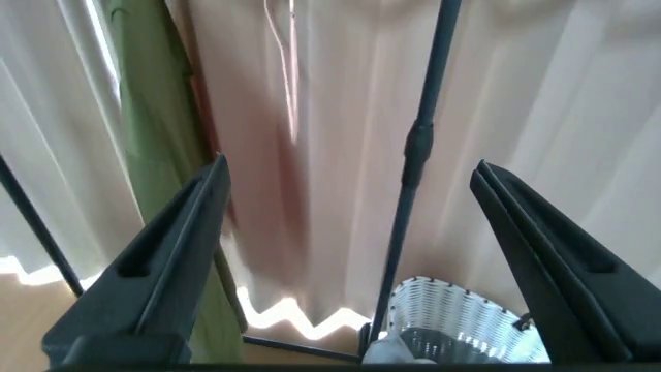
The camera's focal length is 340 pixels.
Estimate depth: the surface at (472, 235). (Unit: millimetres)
850 mm or so.

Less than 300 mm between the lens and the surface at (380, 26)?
no

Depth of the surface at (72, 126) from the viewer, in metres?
About 0.671 m from the camera.

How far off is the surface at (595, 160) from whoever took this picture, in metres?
0.697 m or so.

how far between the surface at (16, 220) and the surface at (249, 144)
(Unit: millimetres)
I'd say 758 mm.

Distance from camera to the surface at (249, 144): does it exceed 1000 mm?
no

